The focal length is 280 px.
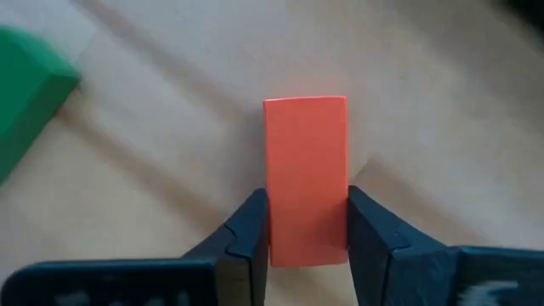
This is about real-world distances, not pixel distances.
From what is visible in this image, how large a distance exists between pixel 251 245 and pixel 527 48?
0.372 ft

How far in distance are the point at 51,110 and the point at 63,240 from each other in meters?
0.058

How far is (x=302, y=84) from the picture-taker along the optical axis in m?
0.102

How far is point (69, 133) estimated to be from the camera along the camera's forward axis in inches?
4.42

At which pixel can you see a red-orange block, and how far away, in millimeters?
(305,177), 92 millimeters

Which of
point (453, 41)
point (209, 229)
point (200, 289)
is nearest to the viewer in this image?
point (200, 289)

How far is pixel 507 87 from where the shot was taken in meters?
0.097

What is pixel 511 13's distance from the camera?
93mm

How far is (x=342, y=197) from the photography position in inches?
3.71

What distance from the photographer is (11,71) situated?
0.311ft

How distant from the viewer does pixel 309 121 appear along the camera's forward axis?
0.297 feet

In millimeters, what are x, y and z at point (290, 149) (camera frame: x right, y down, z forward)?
(4, -1, 91)

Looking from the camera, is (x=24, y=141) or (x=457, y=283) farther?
(x=24, y=141)

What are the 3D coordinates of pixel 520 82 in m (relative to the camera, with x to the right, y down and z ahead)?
(0.086, -0.025, 0.097)

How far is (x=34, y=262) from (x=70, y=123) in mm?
69

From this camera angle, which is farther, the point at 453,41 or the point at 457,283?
the point at 453,41

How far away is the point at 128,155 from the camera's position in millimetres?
112

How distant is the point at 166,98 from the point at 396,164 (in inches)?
3.64
